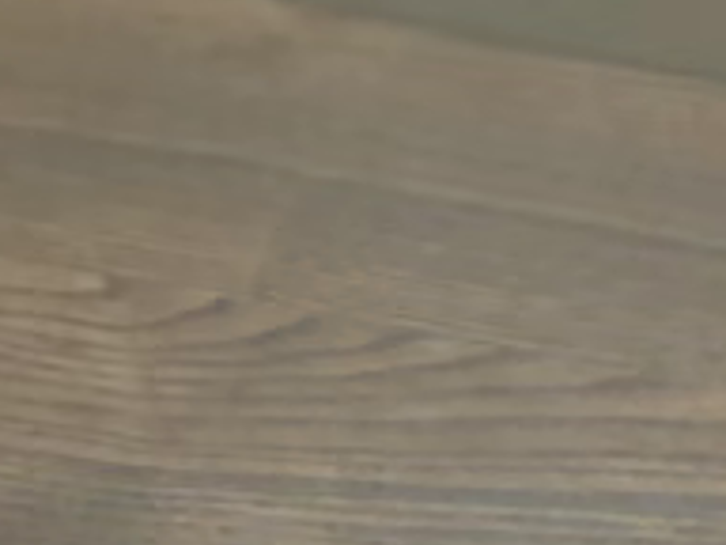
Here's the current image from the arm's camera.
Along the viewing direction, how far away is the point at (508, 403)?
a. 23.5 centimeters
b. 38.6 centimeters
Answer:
b.
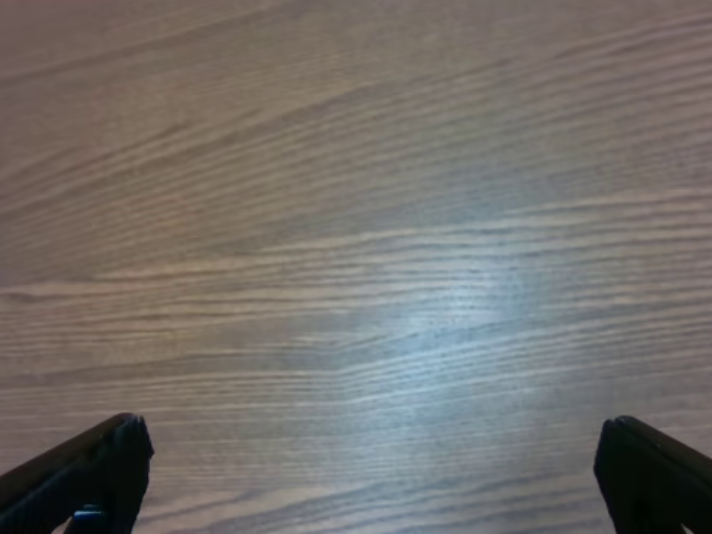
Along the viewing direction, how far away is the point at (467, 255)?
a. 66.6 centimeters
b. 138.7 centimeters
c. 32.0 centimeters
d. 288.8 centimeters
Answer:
c.
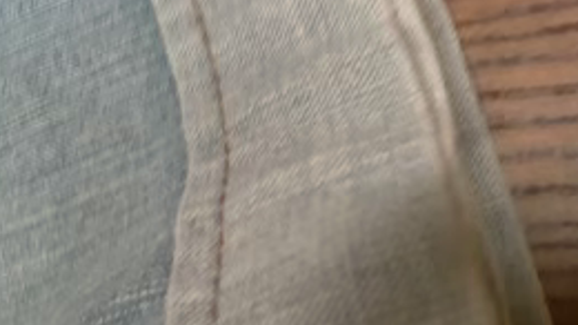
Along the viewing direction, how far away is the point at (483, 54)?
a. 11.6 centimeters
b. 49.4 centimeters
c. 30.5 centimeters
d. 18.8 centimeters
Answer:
a.
